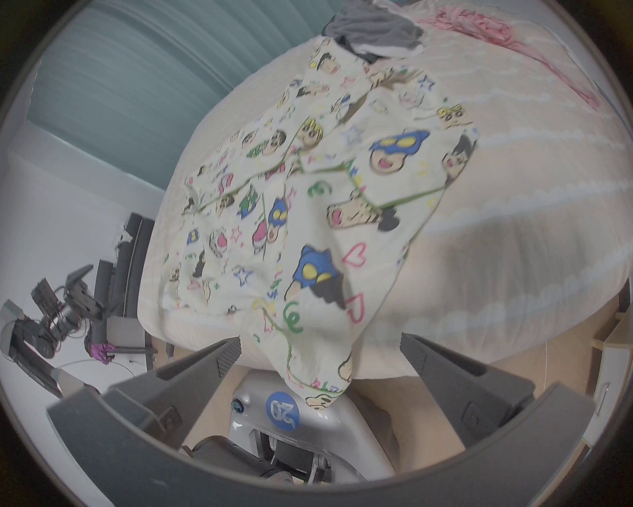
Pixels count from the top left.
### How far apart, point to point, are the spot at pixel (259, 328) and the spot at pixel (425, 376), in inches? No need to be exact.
~6 in.

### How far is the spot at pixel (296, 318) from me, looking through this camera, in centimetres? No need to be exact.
~14 cm.

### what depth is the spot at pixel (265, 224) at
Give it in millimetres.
~195 mm.

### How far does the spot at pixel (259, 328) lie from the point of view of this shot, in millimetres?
~166 mm.

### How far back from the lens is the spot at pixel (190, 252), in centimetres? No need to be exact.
~29 cm.

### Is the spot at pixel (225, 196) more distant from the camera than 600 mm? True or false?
False.

